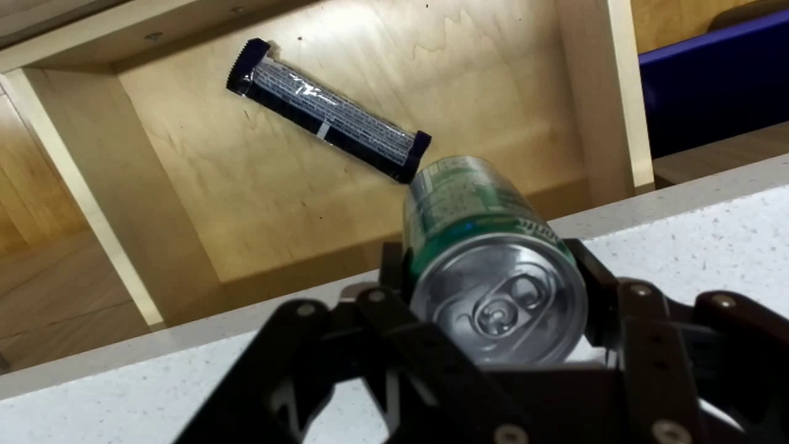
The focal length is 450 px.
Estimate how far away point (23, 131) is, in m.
1.097
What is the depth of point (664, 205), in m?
0.235
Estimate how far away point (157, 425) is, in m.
0.273
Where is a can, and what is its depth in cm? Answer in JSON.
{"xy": [498, 308], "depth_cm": 14.0}
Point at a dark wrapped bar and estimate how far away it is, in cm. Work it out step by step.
Pixel: (333, 114)
Endpoints: (236, 58), (421, 159)
Apparent size = √((421 − 236)² + (159 − 58)²) = 211 px
True size ≈ 15.7 cm
Depth = focal length × true size ÷ apparent size = 450 × 15.7 ÷ 211 = 33.5 cm
